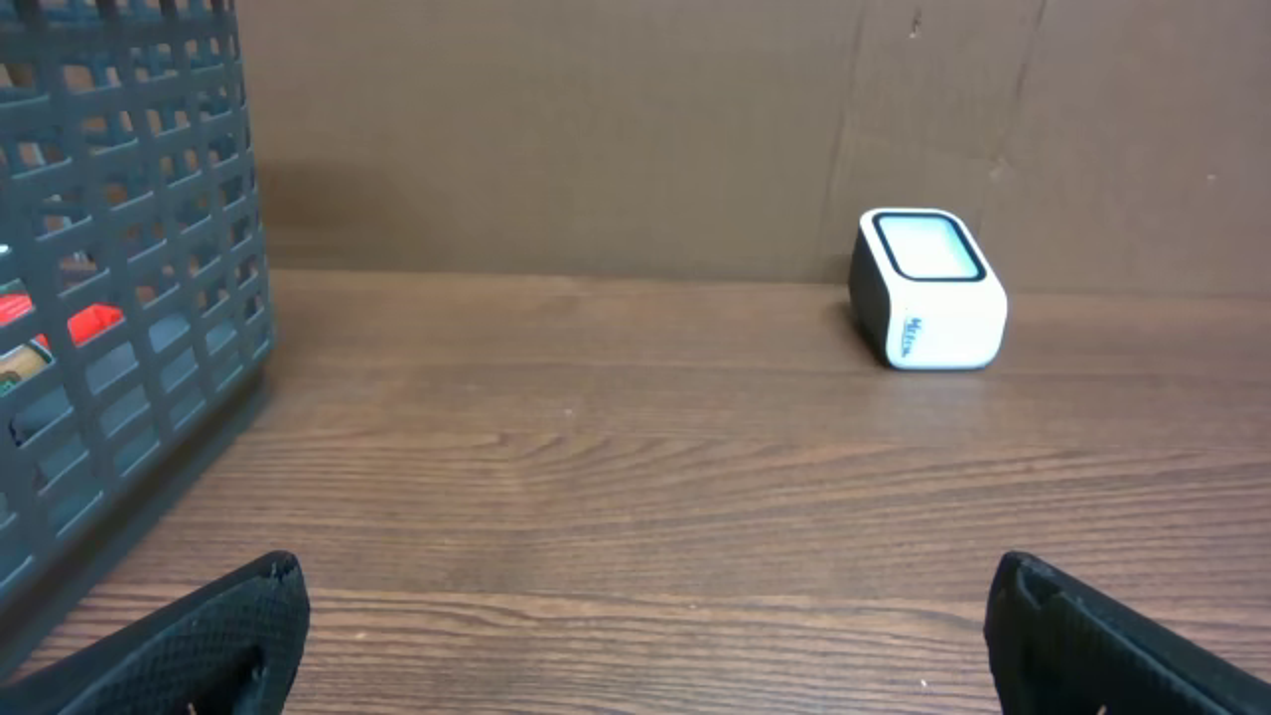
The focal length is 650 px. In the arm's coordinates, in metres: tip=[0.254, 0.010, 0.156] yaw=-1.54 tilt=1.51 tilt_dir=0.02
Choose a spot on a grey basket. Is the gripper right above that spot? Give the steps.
Grey basket: at (130, 215)
Going straight down, the gripper lands: below the image
Error right in the image ~ -0.215 m
Error up in the image ~ 0.201 m
Image right, in the arm's axes = (cos(yaw), sin(yaw)) = (cos(-1.54), sin(-1.54)) = (0.031, -1.000)
Image up, in the arm's axes = (-sin(yaw), cos(yaw)) = (1.000, 0.031)
Move = error right * image right + error up * image up = -0.215 * (0.031, -1.000) + 0.201 * (1.000, 0.031) = (0.194, 0.221) m
Goal = tip + move = (0.254, 0.010) + (0.194, 0.221) = (0.448, 0.231) m
Distance to move = sqrt(0.194**2 + 0.221**2) = 0.294 m
Lined up (within 0.02 m)? 0.294 >= 0.02, so no
